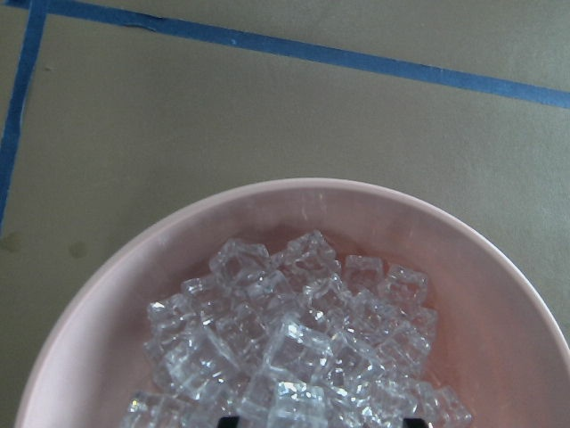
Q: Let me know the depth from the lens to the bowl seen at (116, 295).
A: Roughly 15.8 centimetres.
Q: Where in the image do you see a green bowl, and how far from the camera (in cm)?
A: No green bowl visible.
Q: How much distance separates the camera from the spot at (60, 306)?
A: Roughly 23.0 centimetres.
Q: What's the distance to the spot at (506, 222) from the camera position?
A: Roughly 25.2 centimetres.
